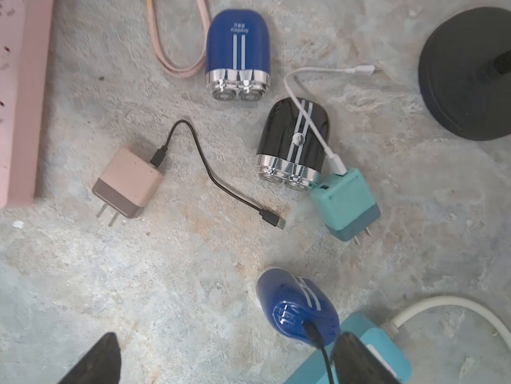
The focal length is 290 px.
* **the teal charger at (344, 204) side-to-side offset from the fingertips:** Right 9.5 centimetres
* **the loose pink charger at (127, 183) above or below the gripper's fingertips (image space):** Above
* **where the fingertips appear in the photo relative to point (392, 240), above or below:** Below
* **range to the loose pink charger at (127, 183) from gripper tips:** 17.5 centimetres
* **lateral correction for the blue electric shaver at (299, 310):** Right
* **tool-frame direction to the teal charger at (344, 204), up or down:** Down
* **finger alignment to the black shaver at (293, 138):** Right 5.4 centimetres, up 1.0 centimetres
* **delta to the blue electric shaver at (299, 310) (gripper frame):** Right 4.9 centimetres, down 7.3 centimetres, forward 7.7 centimetres
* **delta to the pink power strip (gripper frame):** Left 17.8 centimetres, up 5.4 centimetres, forward 18.2 centimetres
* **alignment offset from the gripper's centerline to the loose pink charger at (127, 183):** Left 8.4 centimetres, down 2.2 centimetres
